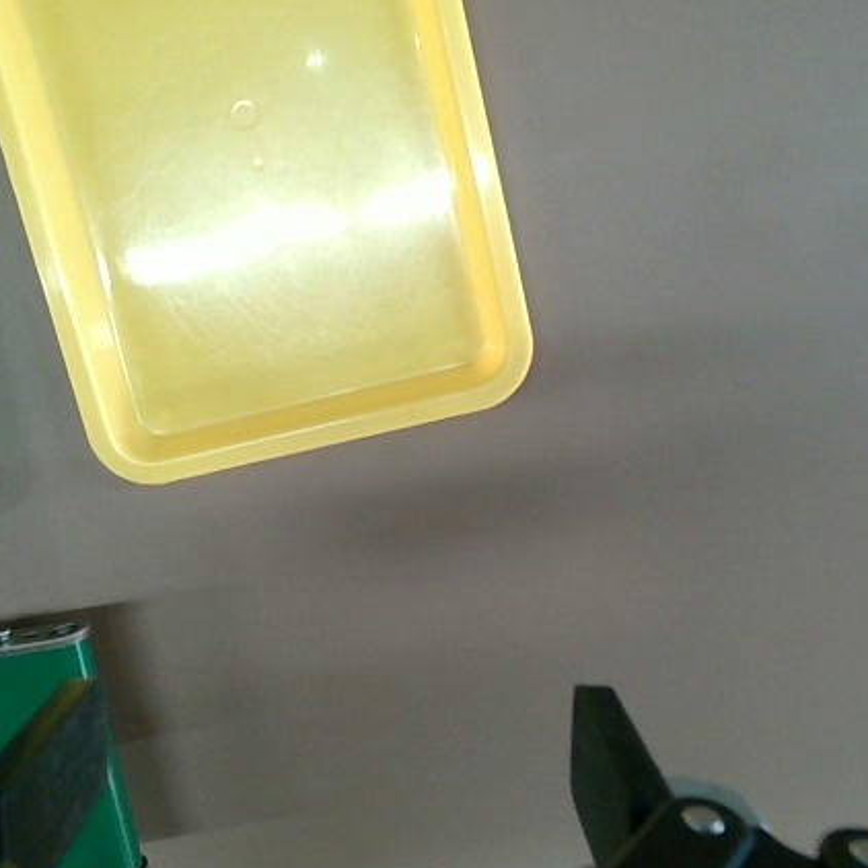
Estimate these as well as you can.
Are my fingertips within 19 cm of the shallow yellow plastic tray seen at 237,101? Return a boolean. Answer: False
